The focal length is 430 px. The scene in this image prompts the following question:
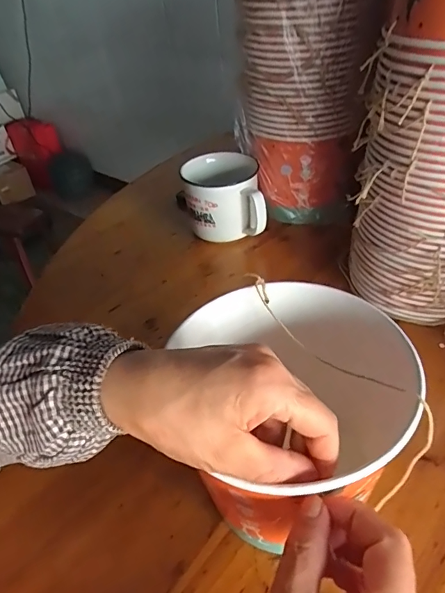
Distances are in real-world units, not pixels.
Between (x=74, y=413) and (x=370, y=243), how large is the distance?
0.351 meters

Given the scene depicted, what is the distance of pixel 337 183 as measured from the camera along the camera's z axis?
24.62 inches

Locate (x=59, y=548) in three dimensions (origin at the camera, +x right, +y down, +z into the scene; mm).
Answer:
(-126, 195, 332)

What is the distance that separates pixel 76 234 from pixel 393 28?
49.5cm

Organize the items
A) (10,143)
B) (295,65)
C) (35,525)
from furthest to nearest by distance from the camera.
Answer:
(10,143)
(295,65)
(35,525)

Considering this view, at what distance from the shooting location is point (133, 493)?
357 millimetres

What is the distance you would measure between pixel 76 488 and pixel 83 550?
0.170 ft

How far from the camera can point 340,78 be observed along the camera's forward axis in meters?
0.496

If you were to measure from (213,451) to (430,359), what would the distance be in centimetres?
30.7

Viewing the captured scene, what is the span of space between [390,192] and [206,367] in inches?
11.34

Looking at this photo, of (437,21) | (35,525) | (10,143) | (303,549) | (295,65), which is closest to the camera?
(303,549)

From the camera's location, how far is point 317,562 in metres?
0.200

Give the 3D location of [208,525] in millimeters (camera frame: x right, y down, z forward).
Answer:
(-11, 177, 333)

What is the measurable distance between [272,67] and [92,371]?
0.434 m

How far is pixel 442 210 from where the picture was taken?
15.32 inches

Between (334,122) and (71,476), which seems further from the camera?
(334,122)

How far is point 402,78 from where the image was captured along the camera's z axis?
1.159 feet

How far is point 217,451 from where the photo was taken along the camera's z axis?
20.6 centimetres

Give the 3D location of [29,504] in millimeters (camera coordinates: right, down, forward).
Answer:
(-162, 174, 360)

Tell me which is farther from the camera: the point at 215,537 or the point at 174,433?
the point at 215,537

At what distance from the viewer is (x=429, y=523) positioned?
317mm

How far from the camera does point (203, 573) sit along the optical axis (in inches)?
12.12

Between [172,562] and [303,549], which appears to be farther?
[172,562]
